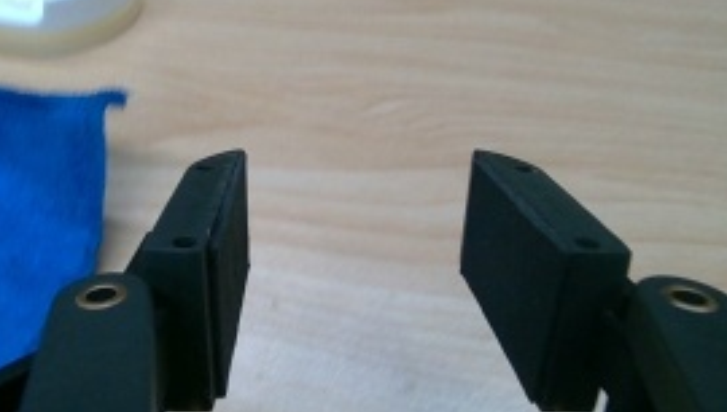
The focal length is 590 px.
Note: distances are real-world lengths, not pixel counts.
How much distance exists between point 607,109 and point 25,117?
0.670 ft

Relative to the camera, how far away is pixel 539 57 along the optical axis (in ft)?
0.80

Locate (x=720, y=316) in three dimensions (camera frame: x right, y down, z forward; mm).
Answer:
(39, 12, 68)

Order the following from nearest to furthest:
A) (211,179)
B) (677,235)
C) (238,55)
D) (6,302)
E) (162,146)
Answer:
(211,179) < (6,302) < (677,235) < (162,146) < (238,55)

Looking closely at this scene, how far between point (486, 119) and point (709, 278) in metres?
0.09

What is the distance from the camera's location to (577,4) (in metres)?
0.27

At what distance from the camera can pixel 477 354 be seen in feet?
0.52

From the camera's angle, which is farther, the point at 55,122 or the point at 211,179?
the point at 55,122

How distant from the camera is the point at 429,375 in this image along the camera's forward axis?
0.15 m

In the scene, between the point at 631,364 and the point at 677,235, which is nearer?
the point at 631,364

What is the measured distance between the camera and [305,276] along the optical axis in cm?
17.2

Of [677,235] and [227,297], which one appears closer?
[227,297]

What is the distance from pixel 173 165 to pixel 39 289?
2.40 inches

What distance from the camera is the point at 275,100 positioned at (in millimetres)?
226

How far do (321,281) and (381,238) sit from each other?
24mm

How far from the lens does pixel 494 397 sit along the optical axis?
15.0cm

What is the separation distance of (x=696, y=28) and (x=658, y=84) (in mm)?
49

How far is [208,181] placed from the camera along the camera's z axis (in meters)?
0.09

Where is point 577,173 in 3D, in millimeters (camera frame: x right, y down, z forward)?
(70, -11, 201)

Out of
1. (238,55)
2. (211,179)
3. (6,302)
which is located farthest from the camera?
(238,55)

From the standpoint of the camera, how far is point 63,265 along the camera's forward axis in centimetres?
16.8

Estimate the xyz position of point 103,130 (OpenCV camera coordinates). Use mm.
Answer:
(-77, -22, 165)

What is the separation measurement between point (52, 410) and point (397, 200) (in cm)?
14.7
